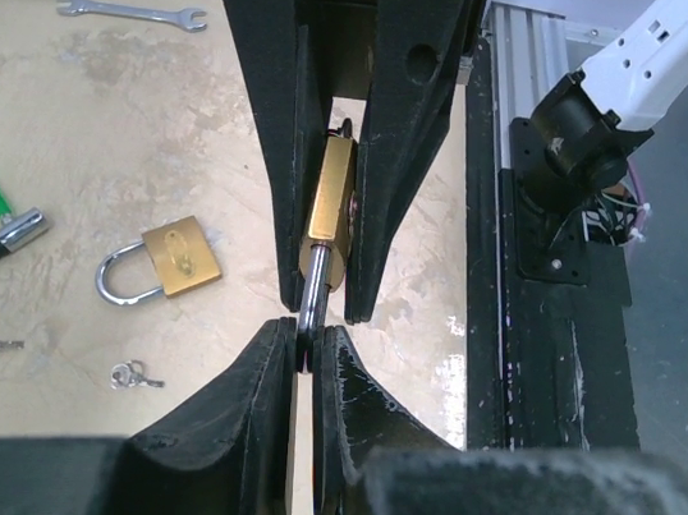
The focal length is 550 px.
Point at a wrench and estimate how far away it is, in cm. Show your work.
Position in the image: (74, 5)
Edge pixels: (58, 5), (193, 19)
Span in the image = sqrt((193 - 58)**2 + (19 - 5)**2) = 136 px
True span ~ 15.5 cm
Depth = focal length * true span / span in the image = 550 * 15.5 / 136 = 62.7 cm
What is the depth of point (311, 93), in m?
0.147
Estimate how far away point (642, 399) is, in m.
0.482
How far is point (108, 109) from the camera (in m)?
0.573
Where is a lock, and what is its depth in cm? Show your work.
Position in the image: (175, 244)
Edge pixels: (97, 289), (207, 245)
Span in the image = sqrt((207 - 97)**2 + (289 - 245)**2) = 118 px
True span ~ 10.1 cm
Depth = focal length * true span / span in the image = 550 * 10.1 / 118 = 47.1 cm
